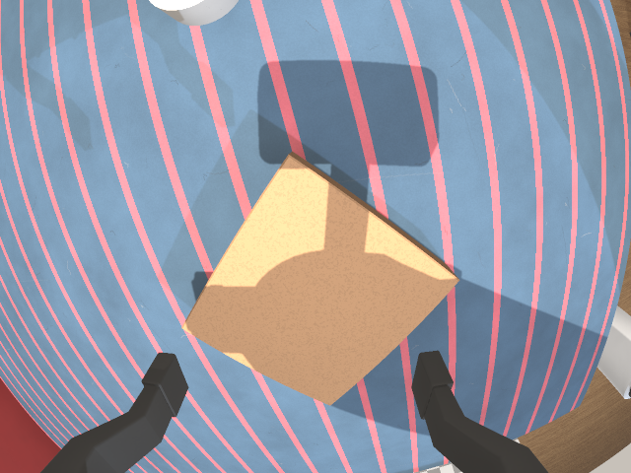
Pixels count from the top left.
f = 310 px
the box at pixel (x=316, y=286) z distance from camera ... 5.7 in
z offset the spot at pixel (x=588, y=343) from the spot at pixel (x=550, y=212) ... 1.6 in
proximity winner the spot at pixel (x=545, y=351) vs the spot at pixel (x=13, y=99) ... The spot at pixel (x=13, y=99)
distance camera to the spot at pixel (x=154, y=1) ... 3.8 in
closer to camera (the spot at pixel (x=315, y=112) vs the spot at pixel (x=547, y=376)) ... The spot at pixel (x=315, y=112)
